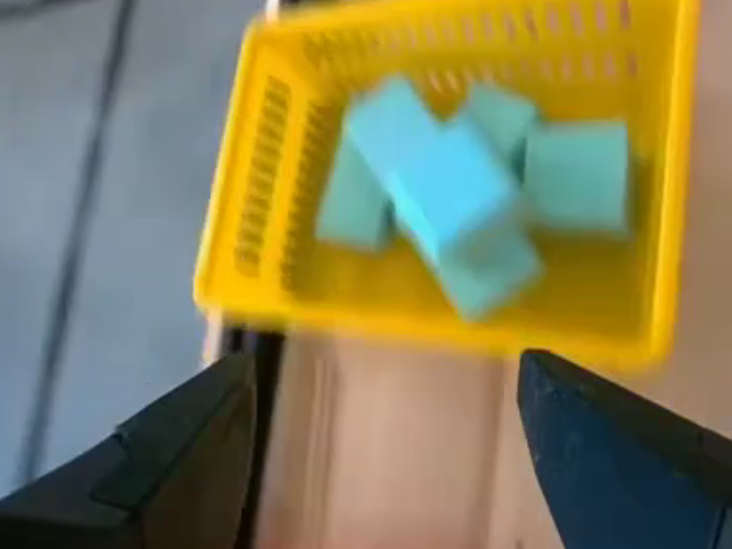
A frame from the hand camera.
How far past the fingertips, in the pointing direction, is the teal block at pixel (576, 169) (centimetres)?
10 centimetres

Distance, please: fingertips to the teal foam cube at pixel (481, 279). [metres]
0.10 metres

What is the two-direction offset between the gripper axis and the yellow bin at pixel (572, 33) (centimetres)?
6 centimetres to the right and 6 centimetres up

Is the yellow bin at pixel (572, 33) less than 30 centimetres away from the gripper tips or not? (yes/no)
Yes

